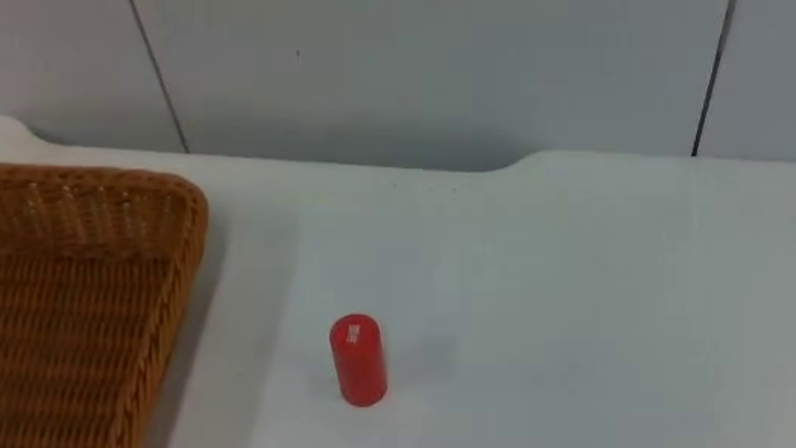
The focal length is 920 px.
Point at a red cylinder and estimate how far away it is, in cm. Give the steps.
Location: (354, 340)
Endpoints: (335, 364), (383, 357)
Apparent size = sqrt((383 - 335)**2 + (364 - 357)**2) = 49 px
True size ~ 2.8 cm
Distance = focal length * true size / apparent size = 920 * 2.8 / 49 = 52.6 cm
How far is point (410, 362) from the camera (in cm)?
59.6
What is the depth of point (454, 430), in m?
0.564
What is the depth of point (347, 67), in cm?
67.0
